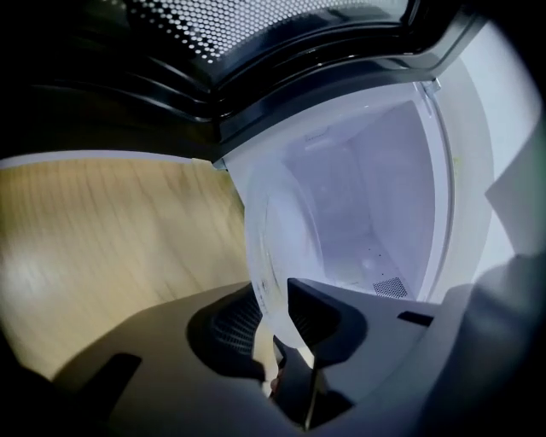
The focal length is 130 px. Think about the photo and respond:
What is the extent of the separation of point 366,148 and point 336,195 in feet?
0.489

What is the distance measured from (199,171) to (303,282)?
14.0 centimetres

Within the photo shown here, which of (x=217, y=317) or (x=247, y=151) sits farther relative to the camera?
(x=247, y=151)

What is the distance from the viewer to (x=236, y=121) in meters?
0.079

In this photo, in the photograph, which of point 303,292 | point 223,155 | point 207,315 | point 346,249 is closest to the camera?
point 207,315

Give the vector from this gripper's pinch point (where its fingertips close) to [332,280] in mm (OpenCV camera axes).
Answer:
(129, 91, 159)

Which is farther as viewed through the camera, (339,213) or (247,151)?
(339,213)

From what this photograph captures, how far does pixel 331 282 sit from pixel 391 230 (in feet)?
0.622

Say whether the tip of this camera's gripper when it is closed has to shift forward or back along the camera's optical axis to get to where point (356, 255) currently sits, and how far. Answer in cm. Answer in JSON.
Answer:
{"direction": "forward", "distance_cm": 19.0}

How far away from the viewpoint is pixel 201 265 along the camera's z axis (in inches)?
3.88

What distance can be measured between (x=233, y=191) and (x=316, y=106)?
0.416ft

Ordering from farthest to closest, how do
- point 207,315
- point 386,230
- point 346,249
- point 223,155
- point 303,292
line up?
point 346,249, point 386,230, point 223,155, point 303,292, point 207,315

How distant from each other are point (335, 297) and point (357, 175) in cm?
35.1

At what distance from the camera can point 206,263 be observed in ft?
0.338

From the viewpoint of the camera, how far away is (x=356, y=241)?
343 mm

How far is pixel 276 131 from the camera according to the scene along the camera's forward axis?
10.5cm

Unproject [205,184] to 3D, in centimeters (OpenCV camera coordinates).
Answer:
(-7.0, -3.5, 12.1)

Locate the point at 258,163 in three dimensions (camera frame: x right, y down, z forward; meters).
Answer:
(-0.017, -0.060, 0.133)

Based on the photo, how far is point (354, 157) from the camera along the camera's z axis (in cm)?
28.9

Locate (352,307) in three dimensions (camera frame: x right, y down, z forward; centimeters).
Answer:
(3.9, 4.4, 5.0)

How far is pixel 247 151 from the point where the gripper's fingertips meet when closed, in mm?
127

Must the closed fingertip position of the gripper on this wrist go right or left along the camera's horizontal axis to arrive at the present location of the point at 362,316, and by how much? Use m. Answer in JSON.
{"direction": "right", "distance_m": 0.031}

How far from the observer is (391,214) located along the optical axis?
23.7cm

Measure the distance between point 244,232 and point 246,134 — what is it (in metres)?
0.108

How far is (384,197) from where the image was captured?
246 millimetres

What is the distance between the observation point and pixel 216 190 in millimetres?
133

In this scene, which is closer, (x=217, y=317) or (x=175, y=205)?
(x=217, y=317)
